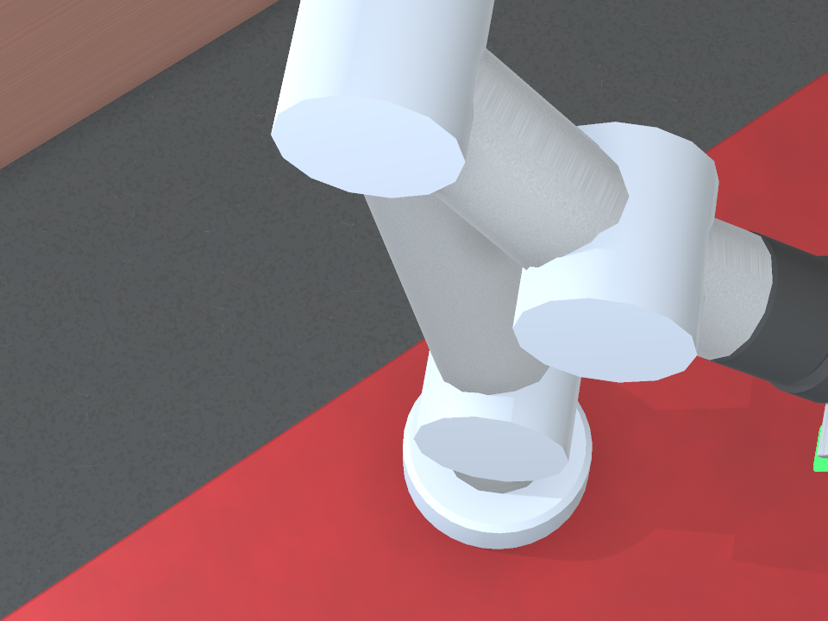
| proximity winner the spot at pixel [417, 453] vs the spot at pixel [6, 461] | the spot at pixel [417, 453] |
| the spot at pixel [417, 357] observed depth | 5.1 ft |
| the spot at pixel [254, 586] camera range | 4.8 ft |
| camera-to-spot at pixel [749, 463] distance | 5.0 ft |
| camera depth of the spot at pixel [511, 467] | 4.6 ft |
